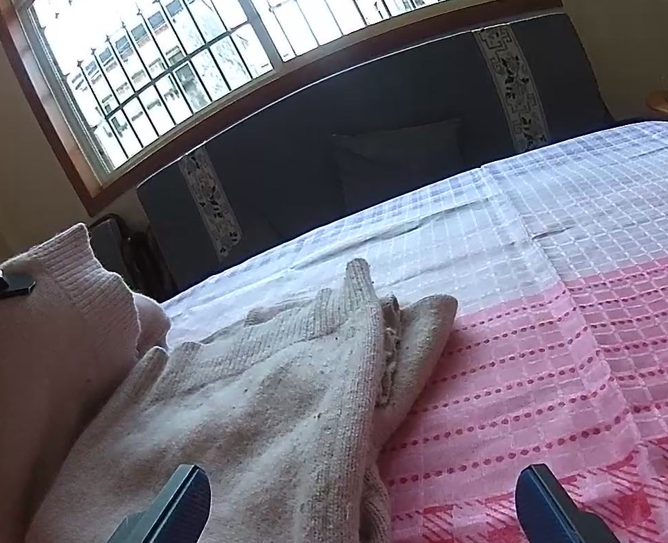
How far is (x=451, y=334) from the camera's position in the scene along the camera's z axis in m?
0.239

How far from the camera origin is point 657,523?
3.57 inches

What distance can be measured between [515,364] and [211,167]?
1.300 metres

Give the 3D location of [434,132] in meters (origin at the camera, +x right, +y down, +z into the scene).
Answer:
(0.259, -0.379, 1.082)

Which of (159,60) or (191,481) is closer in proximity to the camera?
(191,481)

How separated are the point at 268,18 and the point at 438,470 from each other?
65.64 inches

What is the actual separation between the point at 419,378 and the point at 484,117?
106.5cm

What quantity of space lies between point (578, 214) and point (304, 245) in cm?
31.3

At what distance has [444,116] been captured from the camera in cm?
110.7

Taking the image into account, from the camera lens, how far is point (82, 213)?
162.6 cm

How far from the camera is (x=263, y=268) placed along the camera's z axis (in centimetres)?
51.4

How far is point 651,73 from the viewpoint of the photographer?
101.3cm

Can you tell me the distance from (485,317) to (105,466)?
0.252m

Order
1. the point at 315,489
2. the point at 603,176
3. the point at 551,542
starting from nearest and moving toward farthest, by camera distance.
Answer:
1. the point at 551,542
2. the point at 315,489
3. the point at 603,176

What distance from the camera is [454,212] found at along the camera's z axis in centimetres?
40.4

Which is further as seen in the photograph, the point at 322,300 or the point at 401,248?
the point at 401,248

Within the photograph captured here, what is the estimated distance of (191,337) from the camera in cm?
42.5

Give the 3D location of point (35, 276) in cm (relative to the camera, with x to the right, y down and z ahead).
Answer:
(-19.9, -0.7, 23.5)

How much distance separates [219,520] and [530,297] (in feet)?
0.687

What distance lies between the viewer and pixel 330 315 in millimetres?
257

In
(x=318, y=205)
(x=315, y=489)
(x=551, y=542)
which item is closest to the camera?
(x=551, y=542)

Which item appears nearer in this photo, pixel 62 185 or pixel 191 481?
pixel 191 481

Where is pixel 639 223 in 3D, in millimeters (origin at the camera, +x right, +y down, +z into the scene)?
(217, -46, 251)
